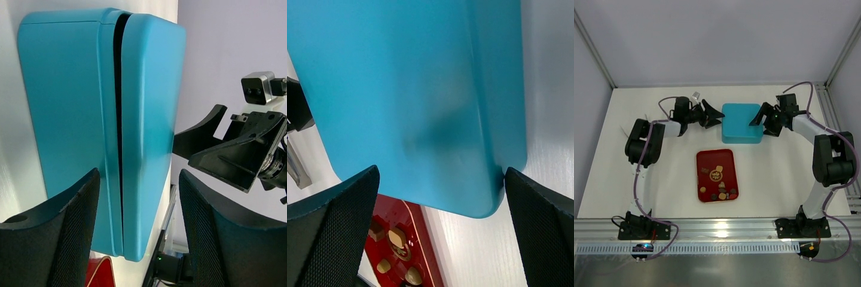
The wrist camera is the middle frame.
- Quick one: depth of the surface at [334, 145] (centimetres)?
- approx. 22.7 centimetres
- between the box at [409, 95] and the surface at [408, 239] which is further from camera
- the surface at [408, 239]
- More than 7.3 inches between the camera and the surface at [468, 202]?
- no
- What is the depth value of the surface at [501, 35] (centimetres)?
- approx. 12.6 centimetres
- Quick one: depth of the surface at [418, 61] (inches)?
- approx. 4.9 inches
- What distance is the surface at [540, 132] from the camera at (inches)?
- approx. 6.6 inches
